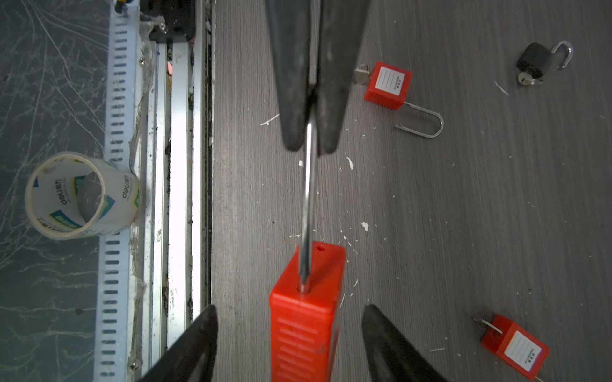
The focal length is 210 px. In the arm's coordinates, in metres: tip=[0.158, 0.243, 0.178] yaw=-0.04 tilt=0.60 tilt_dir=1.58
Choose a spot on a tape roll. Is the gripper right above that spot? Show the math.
Tape roll: pixel (83, 195)
Where the gripper would land: (290, 315)
Offset right in the image ≈ -0.267 m
Offset up in the image ≈ 0.072 m
Image right, in the arm's axes = (cos(yaw), sin(yaw)) = (cos(-0.04), sin(-0.04)) = (0.999, -0.040)
Image up, in the arm's axes = (-sin(yaw), cos(yaw)) = (0.040, 0.999)
Move = offset right × image right + offset up × image up = -0.267 × (0.999, -0.040) + 0.072 × (0.040, 0.999) = (-0.264, 0.083) m
New position = tip + move = (0.158, 0.243) + (-0.264, 0.083) = (-0.106, 0.326) m
Length of the move = √((-0.264)² + 0.083²) = 0.277 m
Lined up (within 0.02 m)? 0.277 ≥ 0.02, so no
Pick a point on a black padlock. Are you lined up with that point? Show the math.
Black padlock: pixel (535, 60)
Where the gripper would land: (290, 315)
Offset right in the image ≈ 0.296 m
Offset up in the image ≈ 0.223 m
Image right, in the arm's axes = (cos(yaw), sin(yaw)) = (cos(-0.04), sin(-0.04)) = (0.999, -0.040)
Image up, in the arm's axes = (-sin(yaw), cos(yaw)) = (0.040, 0.999)
Move = offset right × image right + offset up × image up = 0.296 × (0.999, -0.040) + 0.223 × (0.040, 0.999) = (0.305, 0.211) m
New position = tip + move = (0.158, 0.243) + (0.305, 0.211) = (0.463, 0.454) m
Length of the move = √(0.305² + 0.211²) = 0.371 m
Lined up (within 0.02 m)? 0.371 ≥ 0.02, so no
